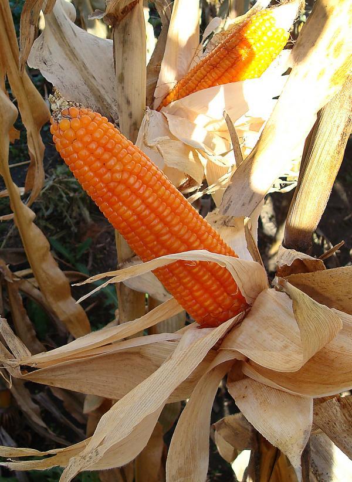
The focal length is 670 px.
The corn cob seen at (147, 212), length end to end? Around 0.178 m.
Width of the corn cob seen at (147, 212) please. Around 0.045 m.
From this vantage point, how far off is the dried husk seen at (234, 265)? Around 0.419 m.
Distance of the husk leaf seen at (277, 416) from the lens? Around 0.401 m.
